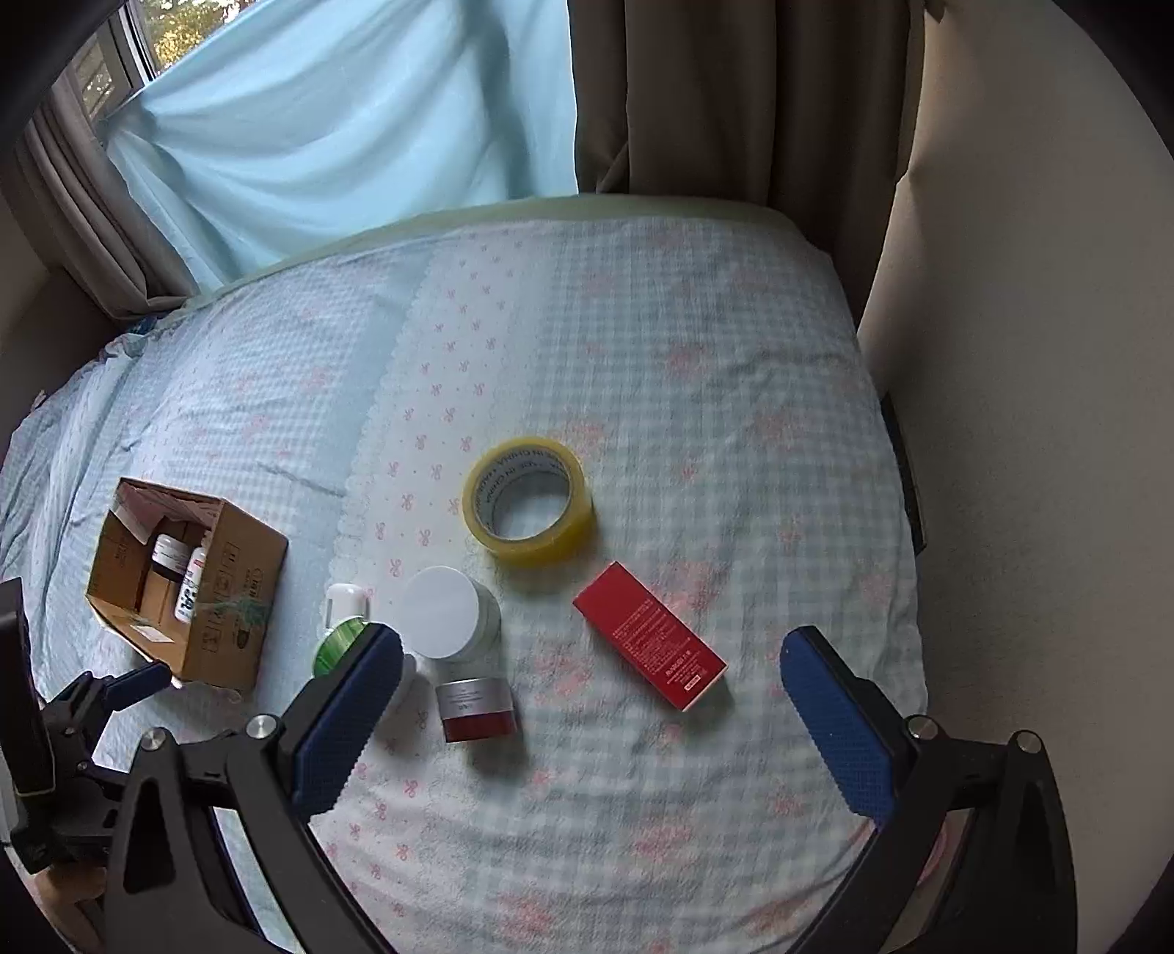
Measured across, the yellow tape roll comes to 9.1 centimeters.
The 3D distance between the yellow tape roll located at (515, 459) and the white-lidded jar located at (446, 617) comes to 13.6 centimeters.
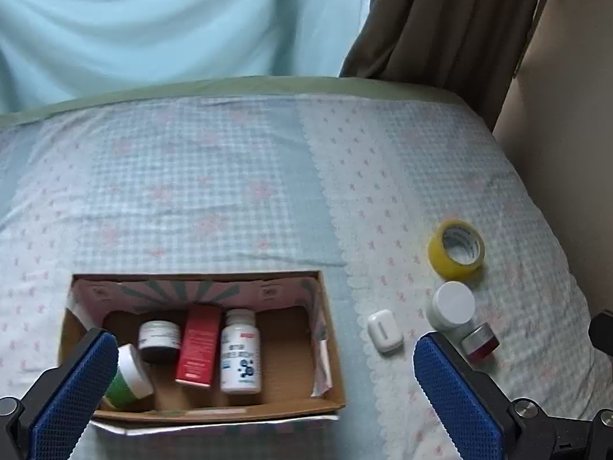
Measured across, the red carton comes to 4.4 centimeters.
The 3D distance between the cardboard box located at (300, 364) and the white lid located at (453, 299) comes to 23.9 centimeters.
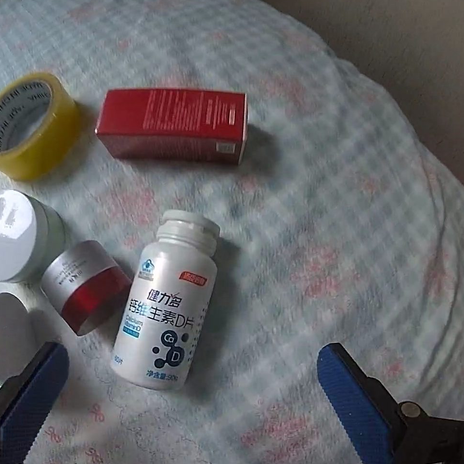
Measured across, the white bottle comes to 4.8 centimeters.
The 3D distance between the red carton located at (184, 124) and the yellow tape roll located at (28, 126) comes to 16.8 centimeters.
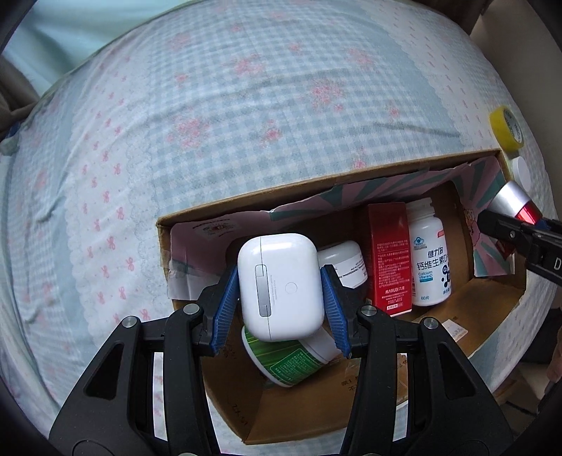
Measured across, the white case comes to 4.0 centimeters.
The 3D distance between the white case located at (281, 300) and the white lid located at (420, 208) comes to 16.3 centimeters.
